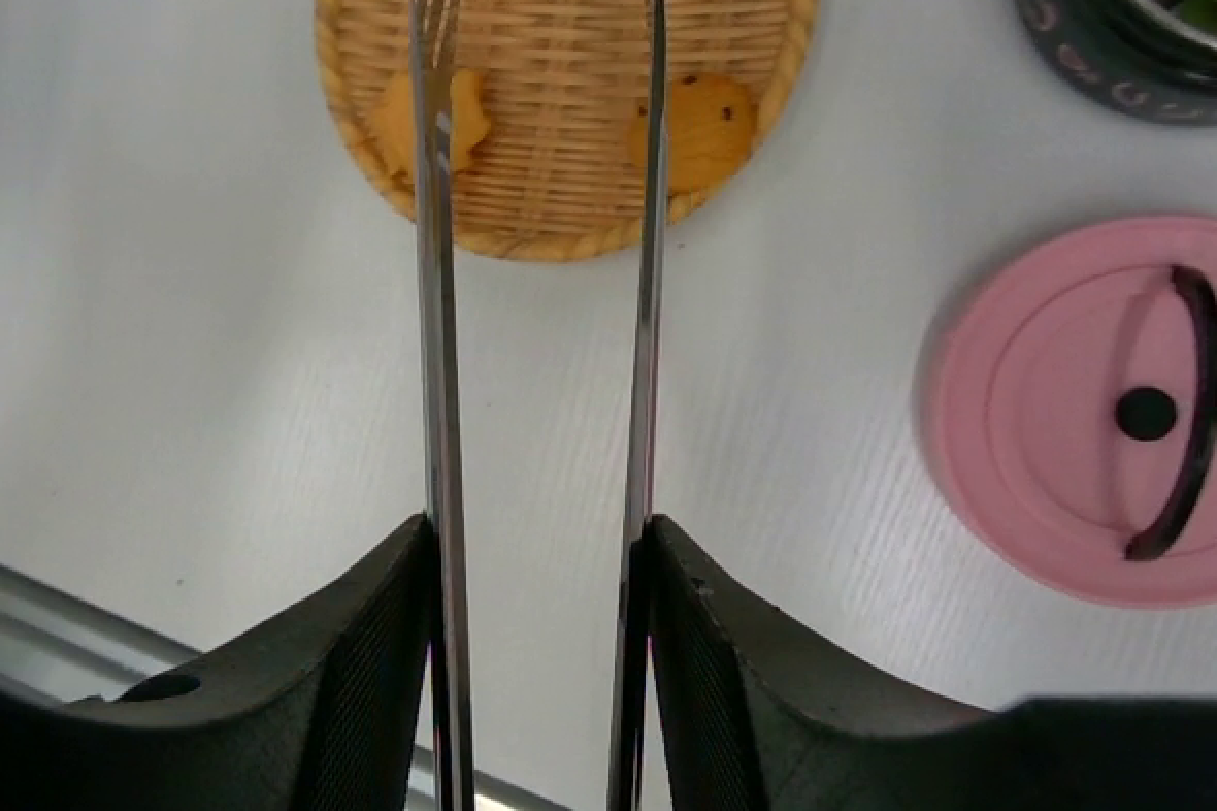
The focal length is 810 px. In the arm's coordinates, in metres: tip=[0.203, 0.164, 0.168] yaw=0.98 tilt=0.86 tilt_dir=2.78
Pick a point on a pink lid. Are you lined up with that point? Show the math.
Pink lid: at (1059, 407)
Spot straight below the gripper: (647, 452)
Error right in the picture ≈ 0.132 m
Error up in the picture ≈ 0.020 m
Picture right, in the arm's axes = (cos(yaw), sin(yaw)) = (cos(0.98), sin(0.98)) = (0.557, 0.830)
Picture up, in the arm's axes = (-sin(yaw), cos(yaw)) = (-0.830, 0.557)
Move = error right * picture right + error up * picture up = 0.132 * (0.557, 0.830) + 0.020 * (-0.830, 0.557) = (0.057, 0.121) m
New position = tip + move = (0.203, 0.164) + (0.057, 0.121) = (0.260, 0.285) m
Length of the move = sqrt(0.057^2 + 0.121^2) = 0.134 m
Lined up (within 0.02 m)? 0.134 >= 0.02, so no
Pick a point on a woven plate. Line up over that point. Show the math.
Woven plate: at (553, 36)
Spot straight below the gripper: (647, 452)
Error right in the picture ≈ -0.035 m
Error up in the picture ≈ 0.150 m
Picture right, in the arm's axes = (cos(yaw), sin(yaw)) = (cos(0.98), sin(0.98)) = (0.557, 0.830)
Picture up, in the arm's axes = (-sin(yaw), cos(yaw)) = (-0.830, 0.557)
Move = error right * picture right + error up * picture up = -0.035 * (0.557, 0.830) + 0.150 * (-0.830, 0.557) = (-0.144, 0.054) m
New position = tip + move = (0.203, 0.164) + (-0.144, 0.054) = (0.059, 0.218) m
Length of the move = sqrt((-0.144)^2 + 0.054^2) = 0.154 m
Already lined up (within 0.02 m)? 0.154 >= 0.02, so no
